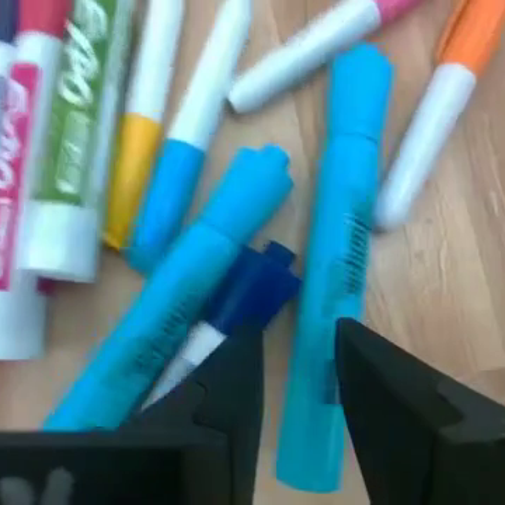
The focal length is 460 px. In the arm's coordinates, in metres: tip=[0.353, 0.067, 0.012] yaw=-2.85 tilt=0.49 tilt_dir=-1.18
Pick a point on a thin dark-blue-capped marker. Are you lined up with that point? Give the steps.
Thin dark-blue-capped marker: pixel (254, 292)
Spot straight below the gripper: (298, 331)
Error right in the image ~ -0.011 m
Error up in the image ~ 0.009 m
Image right, in the arm's axes = (cos(yaw), sin(yaw)) = (cos(-2.85), sin(-2.85)) = (-0.958, -0.287)
Image up, in the arm's axes = (-sin(yaw), cos(yaw)) = (0.287, -0.958)
Move = error right * image right + error up * image up = -0.011 * (-0.958, -0.287) + 0.009 * (0.287, -0.958) = (0.013, -0.005) m
Target = tip + move = (0.353, 0.067) + (0.013, -0.005) = (0.366, 0.062) m
Distance to move = sqrt(0.013**2 + (-0.005)**2) = 0.014 m
Lined up (within 0.02 m)? 0.014 < 0.02, so yes
